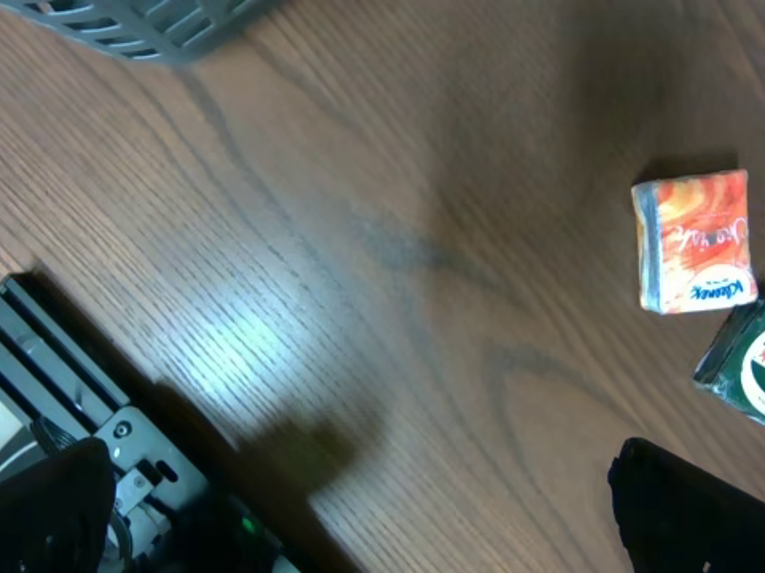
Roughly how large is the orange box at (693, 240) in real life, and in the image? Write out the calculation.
Real size ≈ 7.1 cm
Opposite edges: (688, 178), (700, 309)
Size in the image = √((700 - 688)² + (309 - 178)²) = 132 px
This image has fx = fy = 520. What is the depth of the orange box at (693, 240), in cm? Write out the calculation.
Distance from the camera = focal length × real size / size in the image = 520 × 7.1 / 132 = 28.0 cm
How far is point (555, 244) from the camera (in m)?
0.307
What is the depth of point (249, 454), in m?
0.323
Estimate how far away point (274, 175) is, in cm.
31.1
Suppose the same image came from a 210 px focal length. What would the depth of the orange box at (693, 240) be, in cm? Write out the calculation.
Distance from the camera = focal length × real size / size in the image = 210 × 7.1 / 132 = 11.3 cm
